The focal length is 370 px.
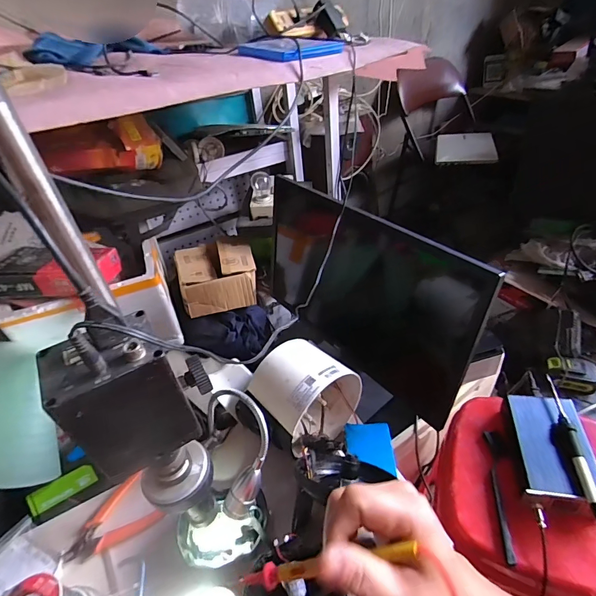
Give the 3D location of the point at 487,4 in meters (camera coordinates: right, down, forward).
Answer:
(0.965, -1.494, 1.817)

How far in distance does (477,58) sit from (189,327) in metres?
2.078

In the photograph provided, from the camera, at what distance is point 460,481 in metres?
0.529

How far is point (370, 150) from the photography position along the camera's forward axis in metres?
1.372

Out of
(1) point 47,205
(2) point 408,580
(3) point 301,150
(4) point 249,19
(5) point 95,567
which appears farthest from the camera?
(3) point 301,150

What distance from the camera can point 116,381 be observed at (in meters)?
0.218

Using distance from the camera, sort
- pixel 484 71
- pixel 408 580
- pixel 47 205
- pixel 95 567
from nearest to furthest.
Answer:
pixel 408 580, pixel 47 205, pixel 95 567, pixel 484 71

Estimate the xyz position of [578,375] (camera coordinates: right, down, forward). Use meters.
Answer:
(0.701, 0.193, 0.896)

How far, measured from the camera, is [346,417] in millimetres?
573

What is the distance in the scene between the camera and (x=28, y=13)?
99.1 centimetres

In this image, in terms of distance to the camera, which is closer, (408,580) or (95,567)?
(408,580)

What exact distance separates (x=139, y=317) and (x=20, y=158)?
145 mm

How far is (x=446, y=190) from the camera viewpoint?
177.7 centimetres

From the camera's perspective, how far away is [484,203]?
5.240ft

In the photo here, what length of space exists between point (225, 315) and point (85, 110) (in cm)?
62.7

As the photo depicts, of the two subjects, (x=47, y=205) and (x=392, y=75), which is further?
(x=392, y=75)

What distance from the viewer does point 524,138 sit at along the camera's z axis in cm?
132.2

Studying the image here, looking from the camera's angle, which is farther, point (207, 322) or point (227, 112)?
point (227, 112)

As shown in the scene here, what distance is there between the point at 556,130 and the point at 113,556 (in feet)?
5.053

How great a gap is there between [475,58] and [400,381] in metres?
2.041

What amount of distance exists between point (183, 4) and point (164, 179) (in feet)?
1.553

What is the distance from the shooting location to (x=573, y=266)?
0.993 m

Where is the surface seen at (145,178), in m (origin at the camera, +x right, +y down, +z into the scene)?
(-0.399, -0.315, 1.001)
